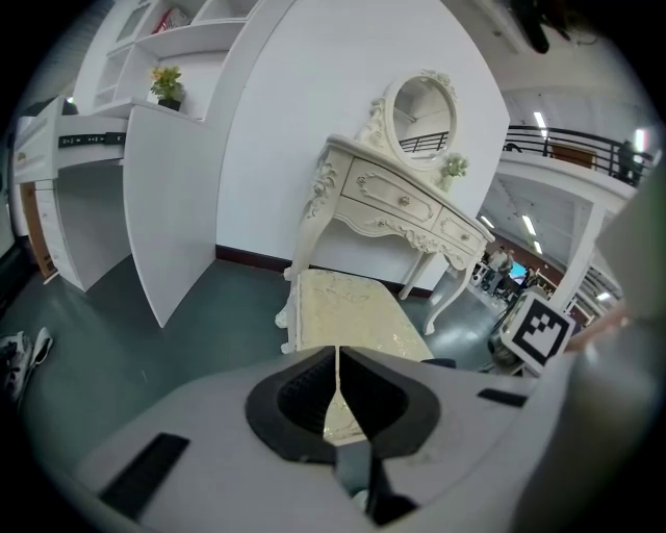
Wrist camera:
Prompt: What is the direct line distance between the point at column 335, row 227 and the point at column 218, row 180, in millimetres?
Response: Best guess: 739mm.

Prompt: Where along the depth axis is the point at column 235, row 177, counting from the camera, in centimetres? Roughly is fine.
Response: About 71cm.

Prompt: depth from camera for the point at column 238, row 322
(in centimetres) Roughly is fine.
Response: The camera is 62cm from the point at column 238, row 322.

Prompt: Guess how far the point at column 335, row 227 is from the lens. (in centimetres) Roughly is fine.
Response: About 97cm from the camera.

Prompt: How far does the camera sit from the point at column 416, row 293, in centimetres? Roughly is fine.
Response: Around 141cm.

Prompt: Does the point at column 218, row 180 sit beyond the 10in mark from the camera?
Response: yep

